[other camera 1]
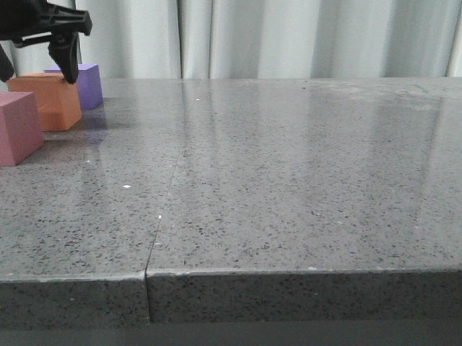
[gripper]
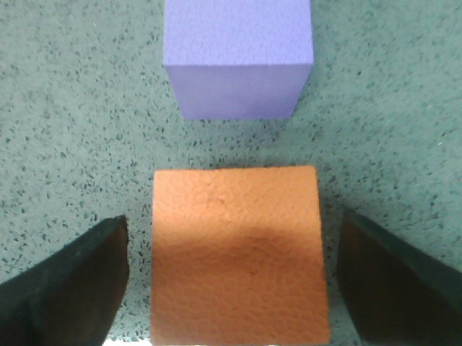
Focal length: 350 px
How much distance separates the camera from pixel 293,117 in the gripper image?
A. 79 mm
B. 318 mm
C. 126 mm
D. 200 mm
D. 200 mm
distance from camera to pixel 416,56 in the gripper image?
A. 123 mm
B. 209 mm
B. 209 mm
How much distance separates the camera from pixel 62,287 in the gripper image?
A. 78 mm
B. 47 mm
A. 78 mm
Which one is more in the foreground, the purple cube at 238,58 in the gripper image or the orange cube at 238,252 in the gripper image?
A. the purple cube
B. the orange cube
B. the orange cube
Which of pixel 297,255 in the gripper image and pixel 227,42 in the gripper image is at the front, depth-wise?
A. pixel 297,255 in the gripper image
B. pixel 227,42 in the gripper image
A. pixel 297,255 in the gripper image
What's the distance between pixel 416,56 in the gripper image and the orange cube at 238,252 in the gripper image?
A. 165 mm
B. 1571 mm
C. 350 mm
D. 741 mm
A. 165 mm
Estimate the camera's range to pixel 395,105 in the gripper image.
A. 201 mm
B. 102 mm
A. 201 mm
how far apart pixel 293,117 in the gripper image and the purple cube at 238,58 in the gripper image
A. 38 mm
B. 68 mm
B. 68 mm
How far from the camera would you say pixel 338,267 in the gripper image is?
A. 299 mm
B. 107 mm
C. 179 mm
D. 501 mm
B. 107 mm
